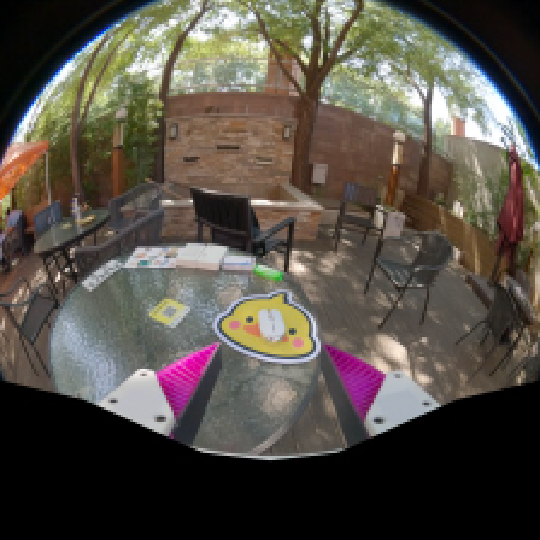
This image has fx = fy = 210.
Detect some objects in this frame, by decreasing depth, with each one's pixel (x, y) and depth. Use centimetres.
- white sign: [319, 169]; 416.0 cm
- white sign: [394, 225]; 315.5 cm
- black patio chair: [367, 198]; 251.9 cm
- black patio chair: [143, 198]; 210.0 cm
- black patio chair: [435, 251]; 133.6 cm
- black patio chair: [230, 220]; 117.7 cm
- black patio chair: [145, 230]; 93.7 cm
- white book: [230, 261]; 68.6 cm
- green plastic object: [263, 271]; 65.7 cm
- white computer mouse: [271, 321]; 46.6 cm
- yellow duck mouse pad: [263, 326]; 44.8 cm

